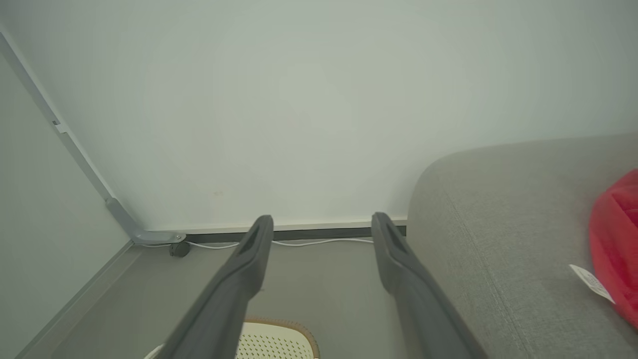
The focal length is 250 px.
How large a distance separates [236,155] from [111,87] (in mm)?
360

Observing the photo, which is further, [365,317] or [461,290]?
[365,317]

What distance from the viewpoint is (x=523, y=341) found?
195 millimetres

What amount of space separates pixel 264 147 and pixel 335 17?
345 millimetres

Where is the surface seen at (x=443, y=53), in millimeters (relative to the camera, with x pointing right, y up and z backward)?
(260, 297, -494)

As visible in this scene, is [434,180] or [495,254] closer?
[495,254]

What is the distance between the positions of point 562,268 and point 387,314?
0.428 m

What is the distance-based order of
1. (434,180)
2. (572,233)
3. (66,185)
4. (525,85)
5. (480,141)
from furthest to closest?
1. (66,185)
2. (480,141)
3. (525,85)
4. (434,180)
5. (572,233)

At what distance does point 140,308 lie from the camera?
0.720 metres

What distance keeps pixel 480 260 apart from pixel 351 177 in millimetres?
456

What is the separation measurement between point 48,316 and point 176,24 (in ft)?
2.730

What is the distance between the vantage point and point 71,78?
62.3cm

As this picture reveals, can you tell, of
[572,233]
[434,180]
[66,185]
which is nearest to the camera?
[572,233]

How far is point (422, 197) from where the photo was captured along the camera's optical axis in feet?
1.469

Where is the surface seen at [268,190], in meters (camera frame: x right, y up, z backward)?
(-0.152, 0.024, -0.761)

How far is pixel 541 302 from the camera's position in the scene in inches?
8.06

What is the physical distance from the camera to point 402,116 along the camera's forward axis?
58.2 cm

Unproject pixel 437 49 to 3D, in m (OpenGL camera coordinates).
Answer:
(0.247, 0.304, -0.492)

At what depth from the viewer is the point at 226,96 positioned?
607 mm

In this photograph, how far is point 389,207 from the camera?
74.1 centimetres

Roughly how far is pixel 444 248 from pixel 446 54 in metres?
0.409

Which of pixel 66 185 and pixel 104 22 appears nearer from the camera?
pixel 104 22

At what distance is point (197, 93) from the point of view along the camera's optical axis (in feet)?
2.013
